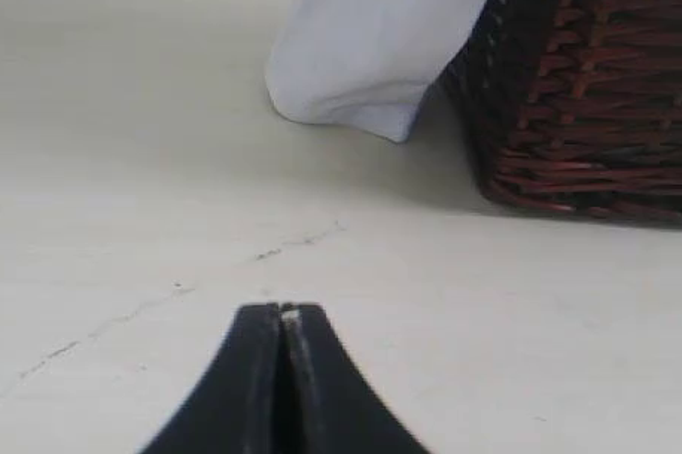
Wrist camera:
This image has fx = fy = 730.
1. Going 50cm along the direction the fingers point: short of the basket located at (638, 33) still?
1) No
2) Yes
1
2. How far to the left or right of where the gripper is pointing is the basket located at (638, 33)?
1) right 17.0cm
2) left 17.0cm
1
3. so is the thin dark crack located at (134, 314) left of the tool tip or what
1) No
2) Yes
2
4. Going 36cm along the direction the fingers point: short of the thin dark crack located at (134, 314) still?
1) No
2) Yes
1
5. Determine the vertical component, in the gripper camera image, of the basket located at (638, 33)'s offset from the gripper's pointing line.
Up 0.6cm.
